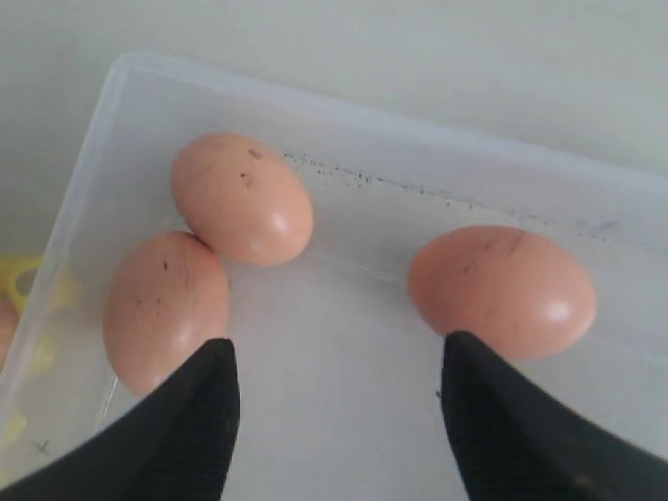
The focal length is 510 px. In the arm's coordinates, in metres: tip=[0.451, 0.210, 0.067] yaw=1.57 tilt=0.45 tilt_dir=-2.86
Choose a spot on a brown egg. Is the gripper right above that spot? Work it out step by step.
Brown egg: pixel (502, 284)
Going straight down, the gripper lands at: (360, 331)
Offset right in the picture: about 0.045 m
Offset up in the picture: about 0.021 m
Picture right, in the arm's axes = (cos(yaw), sin(yaw)) = (cos(1.57), sin(1.57)) = (0.001, 1.000)
Picture up, in the arm's axes = (-sin(yaw), cos(yaw)) = (-1.000, 0.001)
Move = offset right * picture right + offset up * picture up = 0.045 * (0.001, 1.000) + 0.021 * (-1.000, 0.001) = (-0.021, 0.045) m
Goal = tip + move = (0.451, 0.210) + (-0.021, 0.045) = (0.430, 0.255) m
Distance to move = sqrt((-0.021)^2 + 0.045^2) = 0.050 m
Lined up (within 0.02 m)? 0.050 >= 0.02, so no
